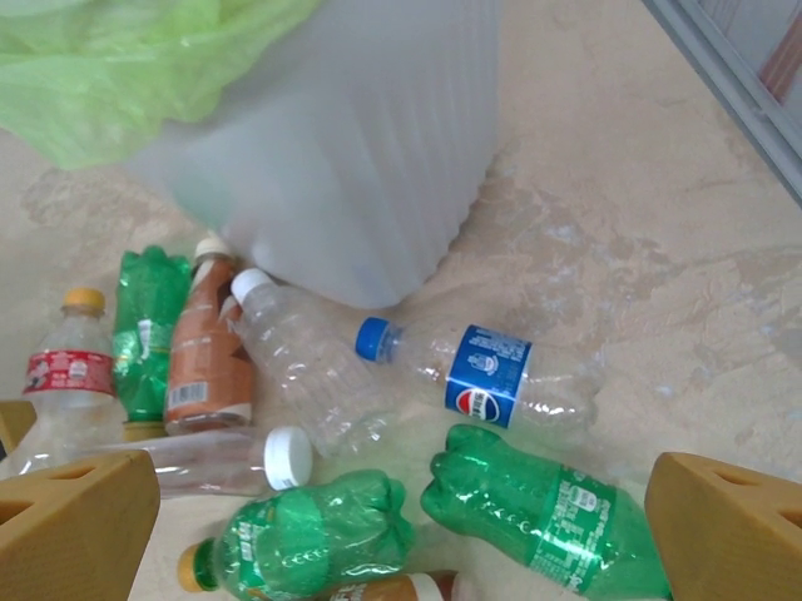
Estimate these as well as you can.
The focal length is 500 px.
To grasp the blue-capped bottle near 516,385, the gripper must open about fifty-four millimetres.
The camera sees the brown bottle near 209,385 at a depth of three hundred thirty-four millimetres.
Measured end to end, the blue-capped bottle near 516,385 is approximately one hundred fifty-five millimetres.
Of the green bottle near 572,526 and the white cap near 288,447, the one farther from the camera is the white cap.
